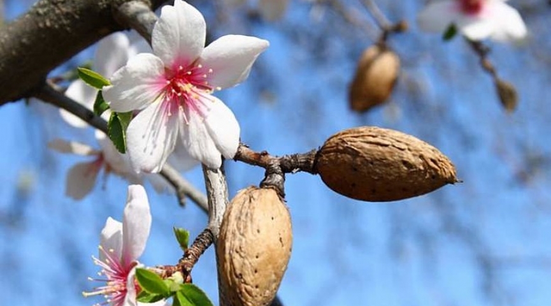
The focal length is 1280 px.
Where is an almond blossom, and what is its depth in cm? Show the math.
Pixel: (106, 67)
Edges: (65, 120), (128, 37)
Span in the image = √((128 − 65)² + (120 − 37)²) = 104 px
Physical span ≈ 3.4 cm
Depth = focal length × physical span / span in the image = 1280 × 3.4 / 104 = 41.8 cm
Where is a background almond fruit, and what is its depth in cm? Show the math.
Pixel: (374, 78)
Edges: (358, 111), (388, 48)
Span in the image = √((388 − 358)² + (111 − 48)²) = 70 px
Physical span ≈ 3.0 cm
Depth = focal length × physical span / span in the image = 1280 × 3.0 / 70 = 54.9 cm
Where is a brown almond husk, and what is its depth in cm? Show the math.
Pixel: (381, 164)
Edges: (316, 159), (455, 172)
Span in the image = √((455 − 316)² + (172 − 159)²) = 140 px
Physical span ≈ 3.4 cm
Depth = focal length × physical span / span in the image = 1280 × 3.4 / 140 = 31.1 cm
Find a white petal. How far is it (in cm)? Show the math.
Pixel: (135, 224)
Edges: (130, 263), (139, 185)
Span in the image = √((139 − 130)² + (263 − 185)²) = 79 px
Physical span ≈ 2.0 cm
Depth = focal length × physical span / span in the image = 1280 × 2.0 / 79 = 32.4 cm
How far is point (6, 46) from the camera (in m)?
0.38
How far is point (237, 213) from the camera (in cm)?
30.4
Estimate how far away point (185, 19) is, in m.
0.34
